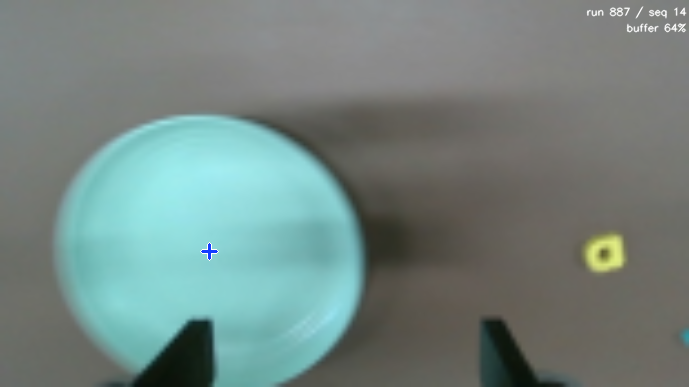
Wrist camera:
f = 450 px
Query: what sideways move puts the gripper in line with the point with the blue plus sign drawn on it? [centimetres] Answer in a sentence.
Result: It comes to 10.8 cm to the left.
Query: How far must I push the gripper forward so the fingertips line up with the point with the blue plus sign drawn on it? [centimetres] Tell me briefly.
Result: Something like 15.5 cm.
